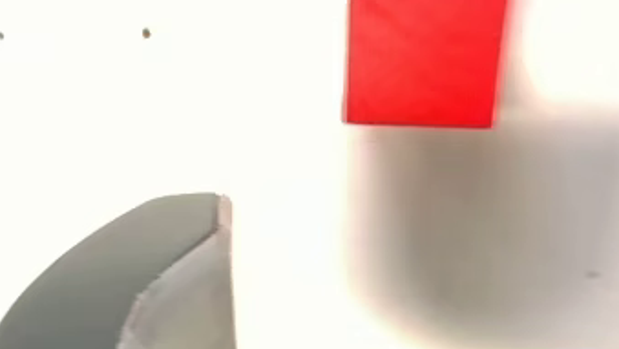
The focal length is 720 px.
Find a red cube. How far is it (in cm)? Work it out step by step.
Pixel: (430, 41)
Edge pixels: (347, 37), (506, 42)
Apparent span = √((506 - 347)² + (42 - 37)²) = 159 px
Physical span ≈ 4.0 cm
Distance from the camera = focal length × physical span / apparent span = 720 × 4.0 / 159 = 18.1 cm
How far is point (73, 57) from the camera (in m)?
0.260
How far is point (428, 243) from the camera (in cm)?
25.4
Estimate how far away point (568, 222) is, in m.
0.236
